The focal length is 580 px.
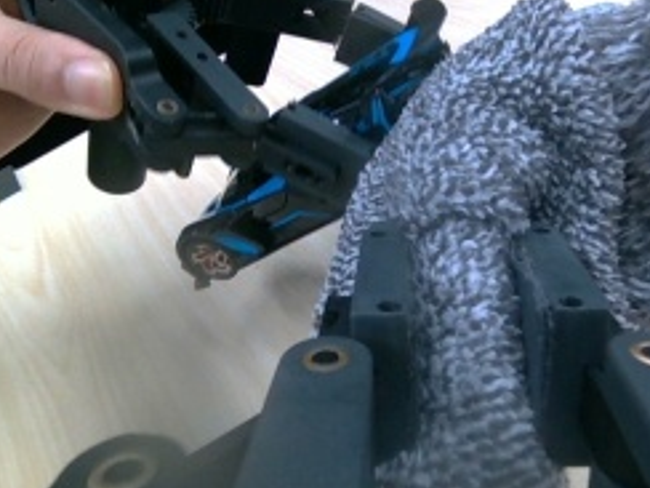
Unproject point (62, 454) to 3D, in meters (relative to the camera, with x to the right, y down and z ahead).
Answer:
(-0.113, 0.092, 0.272)

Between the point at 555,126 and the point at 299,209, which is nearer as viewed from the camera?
the point at 555,126

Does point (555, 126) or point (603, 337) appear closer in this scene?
point (603, 337)

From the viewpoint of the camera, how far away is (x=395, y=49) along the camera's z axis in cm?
19.6

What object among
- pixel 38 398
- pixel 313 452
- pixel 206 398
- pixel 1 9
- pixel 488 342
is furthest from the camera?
pixel 38 398

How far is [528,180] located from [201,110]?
109 millimetres

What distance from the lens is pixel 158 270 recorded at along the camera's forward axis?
1.114 ft

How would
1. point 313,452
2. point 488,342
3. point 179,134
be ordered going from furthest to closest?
point 179,134 > point 488,342 > point 313,452

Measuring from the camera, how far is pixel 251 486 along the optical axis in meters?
0.053

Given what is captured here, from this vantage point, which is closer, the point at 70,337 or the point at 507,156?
the point at 507,156

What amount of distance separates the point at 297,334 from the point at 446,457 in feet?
0.639

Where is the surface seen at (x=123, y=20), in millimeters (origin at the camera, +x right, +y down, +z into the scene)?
(-59, -67, 181)

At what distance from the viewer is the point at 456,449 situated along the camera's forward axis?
0.078m

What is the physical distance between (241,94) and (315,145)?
2.5 centimetres

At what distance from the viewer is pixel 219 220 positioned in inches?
8.96

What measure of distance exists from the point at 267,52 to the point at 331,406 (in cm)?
19.9

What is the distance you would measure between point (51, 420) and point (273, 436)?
0.268 meters

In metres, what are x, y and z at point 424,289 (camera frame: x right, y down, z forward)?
(0.016, 0.007, 0.089)

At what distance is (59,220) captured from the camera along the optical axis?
414 mm

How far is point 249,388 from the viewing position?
26.0cm

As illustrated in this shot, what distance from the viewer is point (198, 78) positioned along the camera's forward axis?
17.0 cm

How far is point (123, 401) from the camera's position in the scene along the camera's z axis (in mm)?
281
